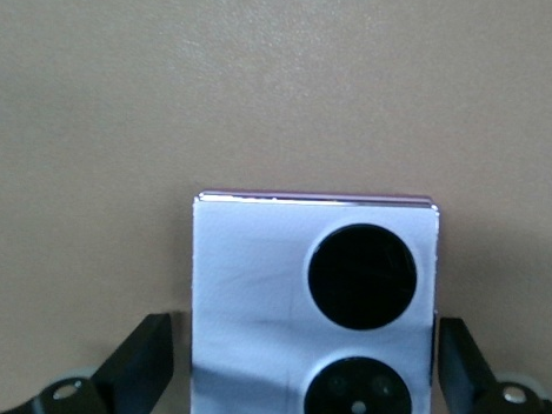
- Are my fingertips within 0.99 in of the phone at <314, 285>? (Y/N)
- N.
